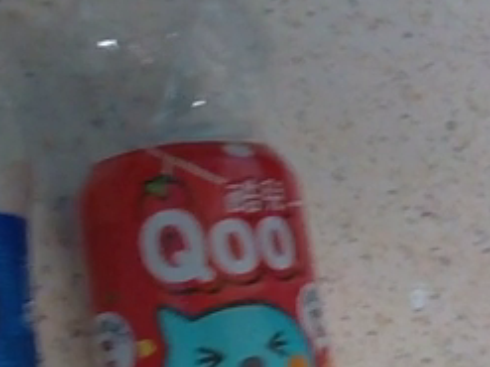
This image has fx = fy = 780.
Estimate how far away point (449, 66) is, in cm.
30.8
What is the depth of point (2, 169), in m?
0.17
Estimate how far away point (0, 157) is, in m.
0.17
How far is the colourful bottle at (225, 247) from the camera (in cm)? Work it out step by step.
Actual span: about 5.4 cm
Edge pixels: (89, 268), (307, 236)
Apparent span = sqrt((307 - 89)^2 + (268 - 236)^2) = 220 px
Distance = focal length * actual span / apparent span = 780 * 5.4 / 220 = 19.1 cm
